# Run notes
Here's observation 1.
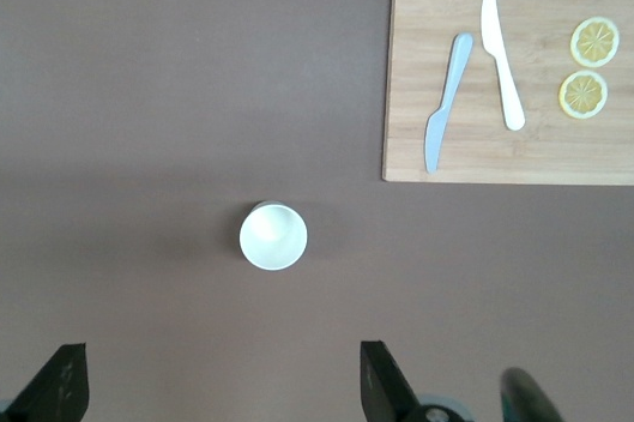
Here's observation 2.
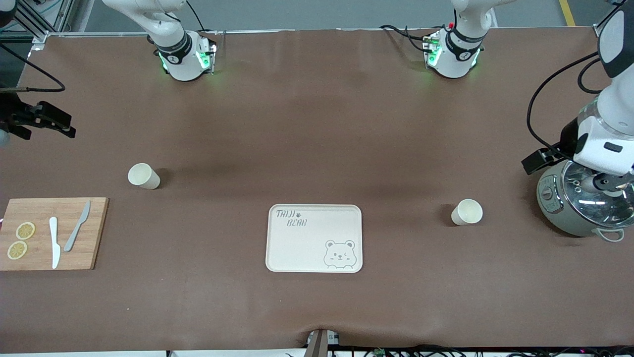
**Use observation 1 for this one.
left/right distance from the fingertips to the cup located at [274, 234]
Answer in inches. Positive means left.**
-1.5

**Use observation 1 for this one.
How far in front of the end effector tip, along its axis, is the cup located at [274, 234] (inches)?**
14.7

